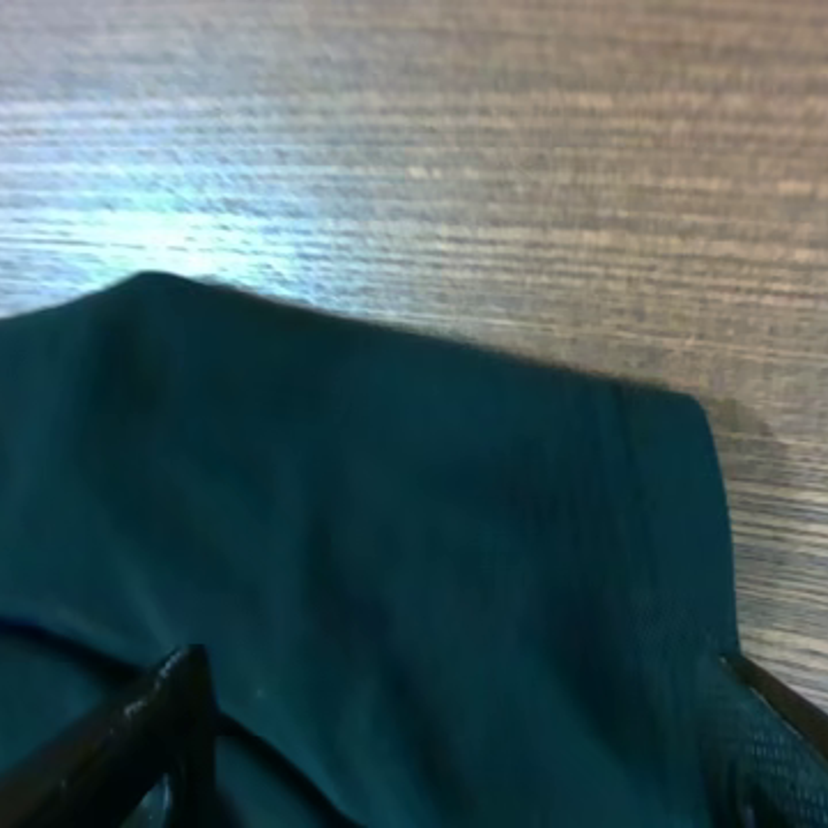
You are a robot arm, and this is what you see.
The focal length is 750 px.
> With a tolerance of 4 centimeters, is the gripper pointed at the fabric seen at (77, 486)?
no
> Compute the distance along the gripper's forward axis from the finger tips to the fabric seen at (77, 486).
Roughly 0.072 meters.
